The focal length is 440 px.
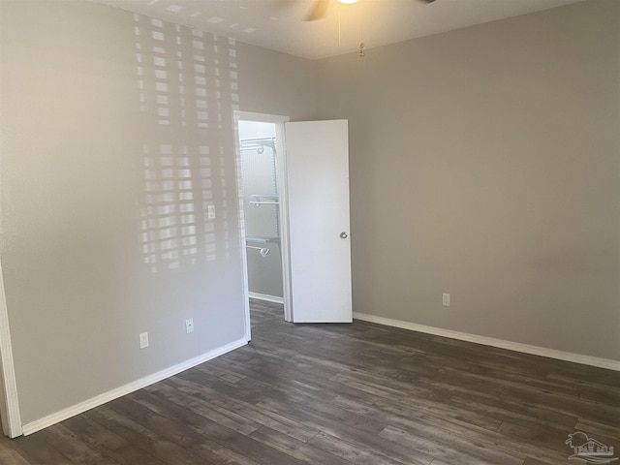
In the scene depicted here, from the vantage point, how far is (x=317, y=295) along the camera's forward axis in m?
4.56

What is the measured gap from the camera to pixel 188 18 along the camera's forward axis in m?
3.29

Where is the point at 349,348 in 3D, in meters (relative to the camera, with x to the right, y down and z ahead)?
(0.35, 1.04, 3.91)

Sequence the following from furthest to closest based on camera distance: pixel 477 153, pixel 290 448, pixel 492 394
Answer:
pixel 477 153
pixel 492 394
pixel 290 448

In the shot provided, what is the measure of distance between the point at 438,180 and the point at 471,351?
1536 mm

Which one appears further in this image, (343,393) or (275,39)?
(275,39)

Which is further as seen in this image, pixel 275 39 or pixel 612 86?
pixel 275 39

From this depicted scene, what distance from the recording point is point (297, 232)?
4496mm

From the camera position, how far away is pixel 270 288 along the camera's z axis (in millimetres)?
5473

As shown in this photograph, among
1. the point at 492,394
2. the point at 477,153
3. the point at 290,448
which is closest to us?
the point at 290,448

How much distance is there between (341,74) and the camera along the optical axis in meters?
4.54

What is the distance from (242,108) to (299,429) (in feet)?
8.95

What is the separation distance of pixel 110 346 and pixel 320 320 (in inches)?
83.3

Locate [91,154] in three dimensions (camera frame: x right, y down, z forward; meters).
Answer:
(-1.47, -0.53, 2.95)

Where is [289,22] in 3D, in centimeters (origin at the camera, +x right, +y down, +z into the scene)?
(-16, -163, 340)

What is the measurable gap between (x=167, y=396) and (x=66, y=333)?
0.82 m

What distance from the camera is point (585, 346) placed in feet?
11.2

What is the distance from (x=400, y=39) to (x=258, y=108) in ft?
4.77

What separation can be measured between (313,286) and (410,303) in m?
1.00

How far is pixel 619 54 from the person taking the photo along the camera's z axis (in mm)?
3096

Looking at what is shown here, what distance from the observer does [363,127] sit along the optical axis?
445cm

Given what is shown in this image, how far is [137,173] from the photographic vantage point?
10.5 ft
